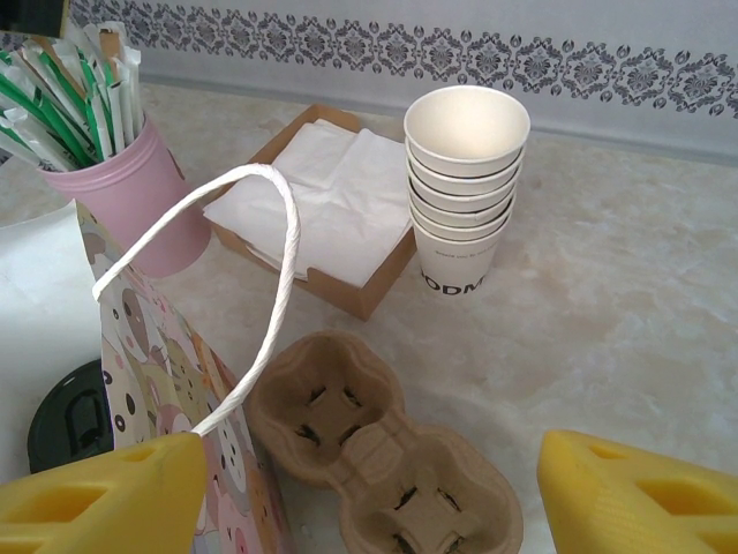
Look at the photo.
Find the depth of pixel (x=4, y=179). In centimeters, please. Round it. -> 63
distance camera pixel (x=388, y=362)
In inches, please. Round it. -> 17
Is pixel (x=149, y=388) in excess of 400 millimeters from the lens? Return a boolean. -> False
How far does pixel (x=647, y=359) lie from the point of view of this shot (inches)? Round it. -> 16
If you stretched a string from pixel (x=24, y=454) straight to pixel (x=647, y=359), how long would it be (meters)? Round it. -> 0.48
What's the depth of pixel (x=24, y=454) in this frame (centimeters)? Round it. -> 27
